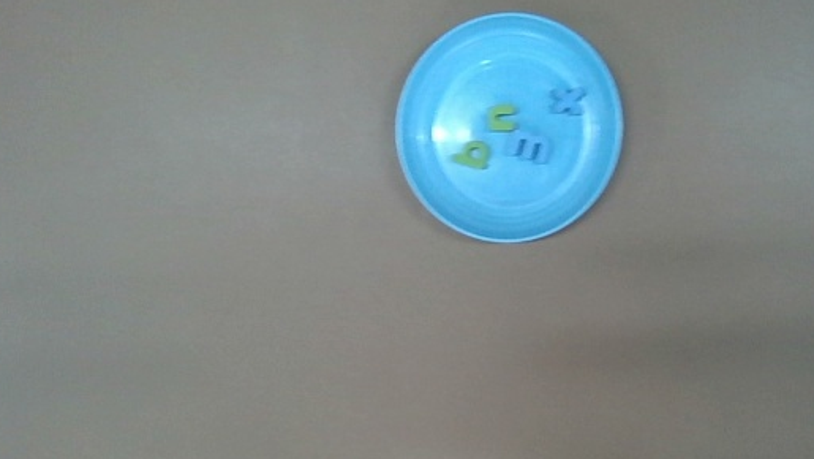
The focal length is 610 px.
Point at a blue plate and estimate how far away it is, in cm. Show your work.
Location: (504, 206)
Endpoints: (509, 13), (509, 242)
Span in pixels = 242 - 13 = 229 px
Physical span ≈ 19.9 cm
Depth = focal length * physical span / span in pixels = 610 * 19.9 / 229 = 53.0 cm
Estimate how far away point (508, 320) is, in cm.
60.1
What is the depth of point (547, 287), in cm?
59.3
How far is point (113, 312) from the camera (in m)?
0.626
